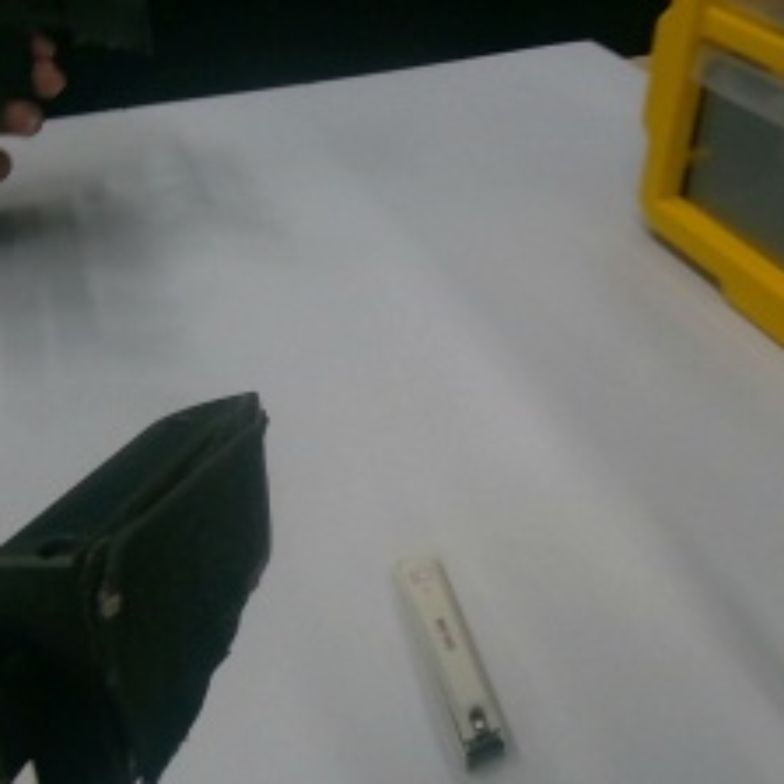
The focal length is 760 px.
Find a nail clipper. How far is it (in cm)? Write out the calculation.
Position in the image: (449, 659)
Endpoints: (412, 561), (491, 759)
Size in pixels = √((491 - 412)² + (759 - 561)²) = 213 px
True size ≈ 6.4 cm
Distance = focal length · true size / size in pixels = 760 · 6.4 / 213 = 22.8 cm
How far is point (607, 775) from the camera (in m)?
0.21
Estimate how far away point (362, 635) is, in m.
0.24
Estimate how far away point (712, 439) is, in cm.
30.8
